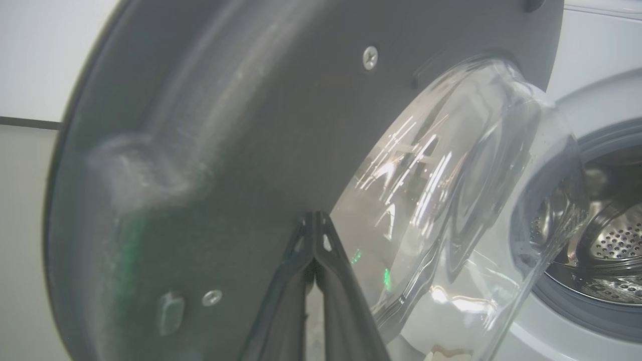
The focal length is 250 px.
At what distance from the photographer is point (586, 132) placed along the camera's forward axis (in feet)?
0.964

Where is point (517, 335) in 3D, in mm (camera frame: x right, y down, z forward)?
(349, 286, 418)

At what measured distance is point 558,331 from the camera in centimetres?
38.2

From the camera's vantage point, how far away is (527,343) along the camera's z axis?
40.9 cm

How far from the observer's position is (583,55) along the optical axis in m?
0.278

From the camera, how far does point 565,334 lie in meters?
0.376

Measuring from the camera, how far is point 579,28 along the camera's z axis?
0.272m

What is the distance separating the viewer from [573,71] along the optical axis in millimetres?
288

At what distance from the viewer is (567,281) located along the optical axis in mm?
365

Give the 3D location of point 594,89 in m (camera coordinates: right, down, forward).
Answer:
(0.332, -0.103, 0.279)

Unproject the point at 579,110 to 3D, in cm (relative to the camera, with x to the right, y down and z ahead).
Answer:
(32.5, -8.1, 29.4)

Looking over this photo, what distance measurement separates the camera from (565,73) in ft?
0.962
